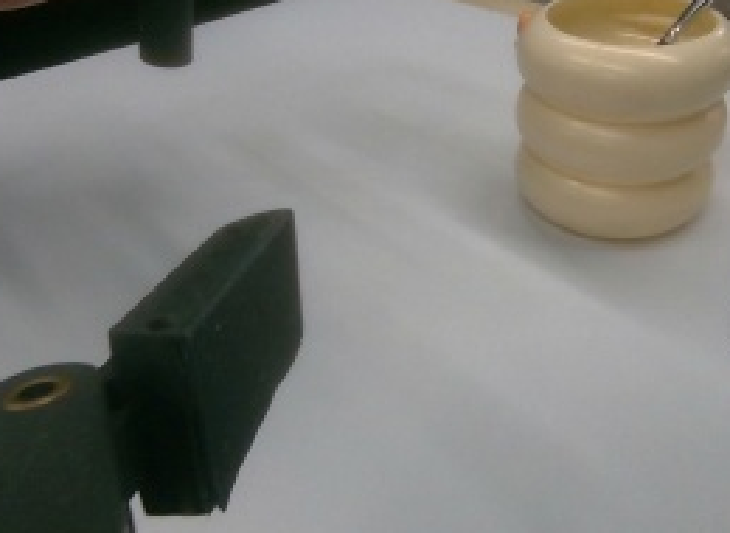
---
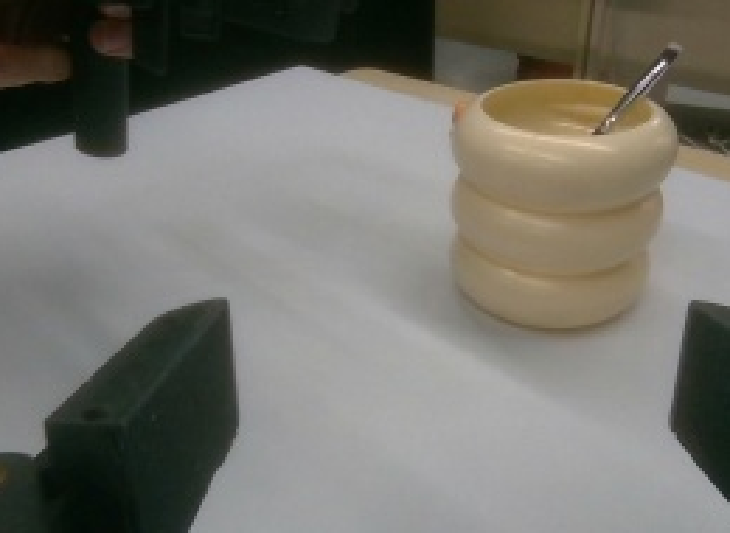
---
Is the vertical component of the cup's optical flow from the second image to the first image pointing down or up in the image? Up.
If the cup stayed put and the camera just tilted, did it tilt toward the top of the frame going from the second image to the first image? No.
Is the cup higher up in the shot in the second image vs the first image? No.
